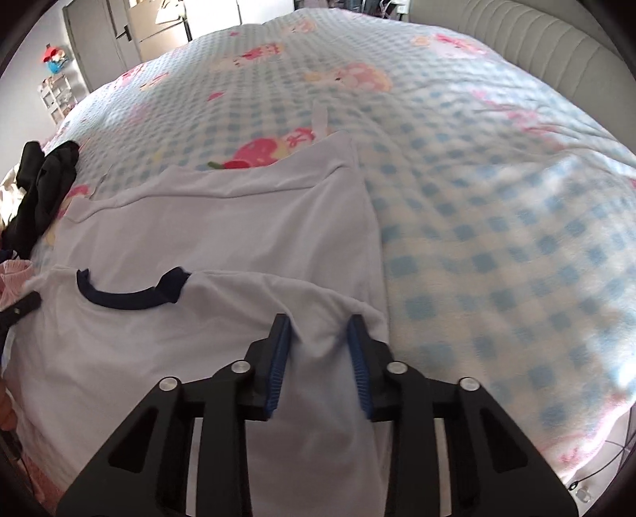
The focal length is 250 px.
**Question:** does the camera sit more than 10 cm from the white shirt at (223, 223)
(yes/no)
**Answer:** yes

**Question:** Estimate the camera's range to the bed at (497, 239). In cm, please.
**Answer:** 14.0 cm

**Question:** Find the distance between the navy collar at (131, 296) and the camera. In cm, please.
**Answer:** 17.5 cm

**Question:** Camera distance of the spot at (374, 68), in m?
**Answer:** 0.337 m

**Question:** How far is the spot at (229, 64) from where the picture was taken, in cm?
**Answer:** 49.0 cm

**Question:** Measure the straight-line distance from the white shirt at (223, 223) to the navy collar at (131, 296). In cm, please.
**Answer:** 11.3 cm

